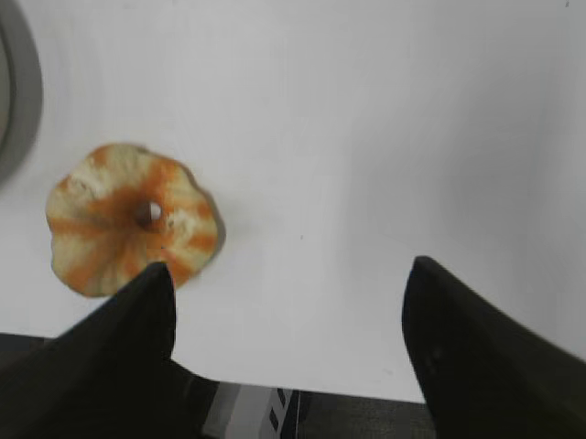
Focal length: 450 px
**Question:** At what distance from the camera does the point at column 2, row 379 appear? A rough figure will do.
**Answer:** approximately 0.07m

**Question:** What's the straight distance from the point at column 419, row 165 over to the point at column 113, row 418? A rough figure will do.
**Answer:** approximately 0.24m

**Question:** How much farther from the camera is the point at column 109, row 101 than the point at column 426, row 337? A rough figure will do.
**Answer:** approximately 0.19m

**Question:** What's the camera's distance to the point at column 92, row 184? A rough figure will do.
**Answer:** approximately 0.28m

**Question:** How far does the point at column 113, row 418 lie from the point of view of this shot? A rough figure will do.
**Answer:** approximately 0.08m

